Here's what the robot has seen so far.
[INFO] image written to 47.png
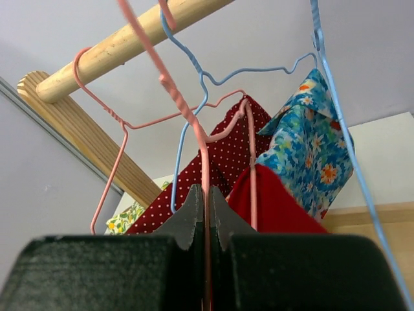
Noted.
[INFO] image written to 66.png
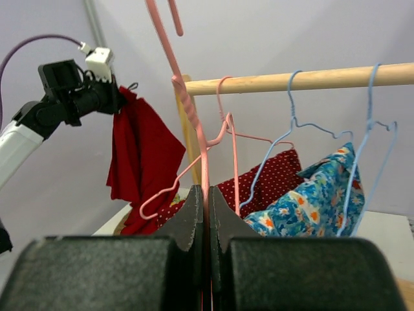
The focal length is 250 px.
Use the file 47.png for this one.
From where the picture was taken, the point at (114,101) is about 83.9 cm away.
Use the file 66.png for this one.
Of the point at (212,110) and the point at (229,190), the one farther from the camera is the point at (212,110).
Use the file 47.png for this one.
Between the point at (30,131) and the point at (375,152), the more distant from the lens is the point at (30,131).
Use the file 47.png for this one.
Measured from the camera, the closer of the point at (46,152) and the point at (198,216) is the point at (198,216).
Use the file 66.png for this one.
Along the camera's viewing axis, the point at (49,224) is 93.0 cm out.
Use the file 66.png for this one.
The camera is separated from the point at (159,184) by 85.1 cm.
